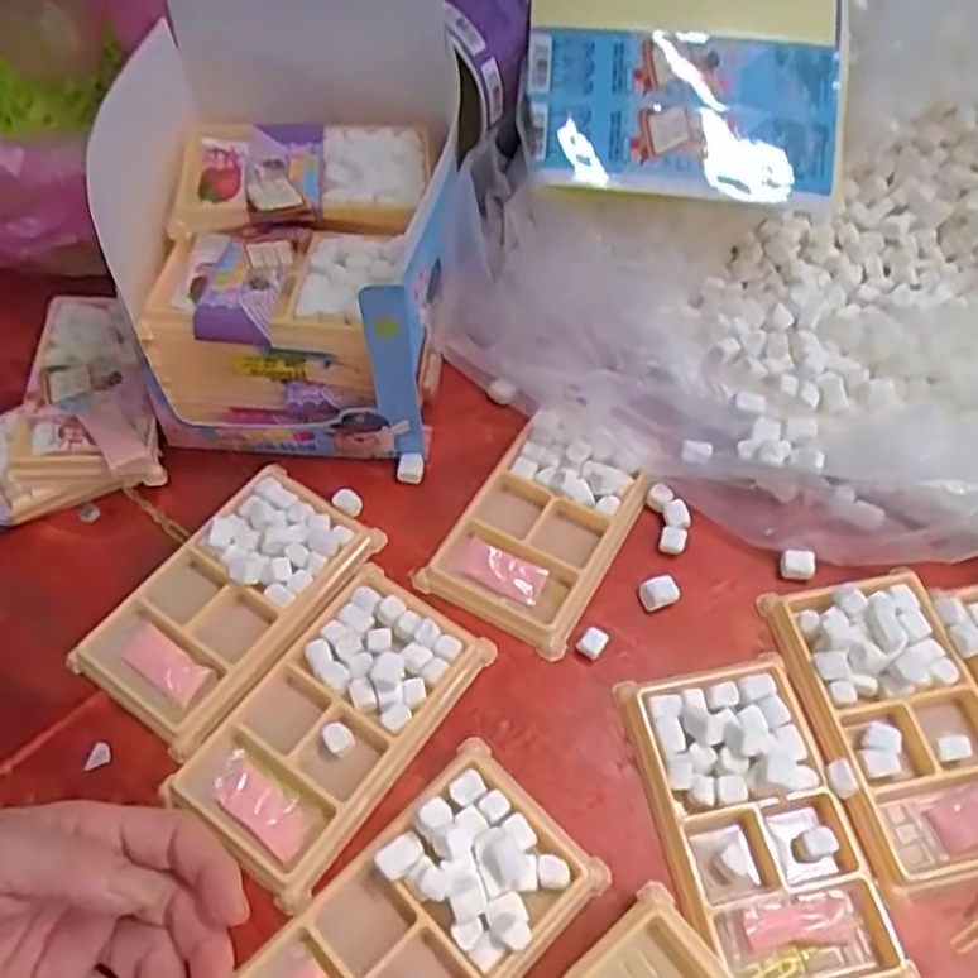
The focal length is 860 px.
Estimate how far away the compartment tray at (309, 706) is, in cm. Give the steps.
Endpoints: (446, 617), (230, 851)
True size ≈ 14.0 cm
Apparent size = √((446 − 230)² + (851 − 617)²) = 318 px
Depth = focal length × true size ÷ apparent size = 860 × 14.0 ÷ 318 = 37.9 cm
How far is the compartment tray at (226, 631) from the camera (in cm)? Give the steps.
Endpoints: (321, 497), (127, 711)
True size ≈ 13.8 cm
Apparent size = √((321 − 127)² + (711 − 497)²) = 289 px
Depth = focal length × true size ÷ apparent size = 860 × 13.8 ÷ 289 = 41.1 cm
